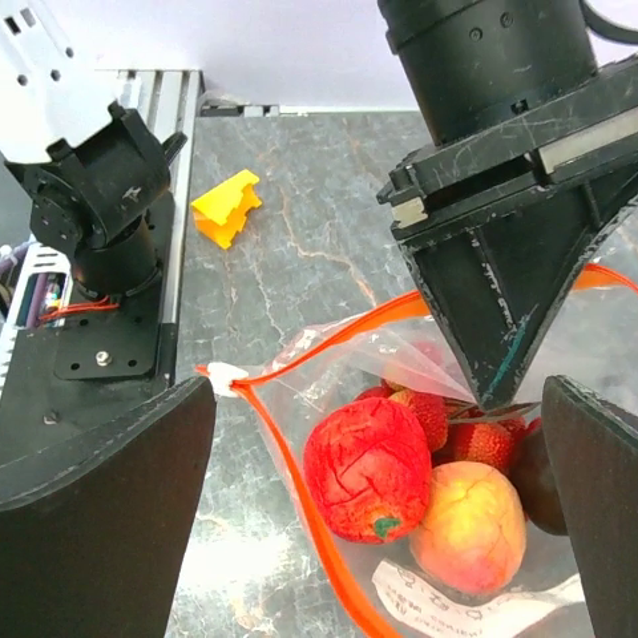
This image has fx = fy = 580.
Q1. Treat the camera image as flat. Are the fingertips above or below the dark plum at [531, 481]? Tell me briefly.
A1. The fingertips appear above the dark plum at [531, 481] in the camera image.

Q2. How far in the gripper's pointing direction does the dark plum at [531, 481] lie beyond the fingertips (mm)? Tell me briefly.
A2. Estimated 45 millimetres.

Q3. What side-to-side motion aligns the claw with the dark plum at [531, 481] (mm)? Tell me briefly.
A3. About 80 millimetres to the right, I think.

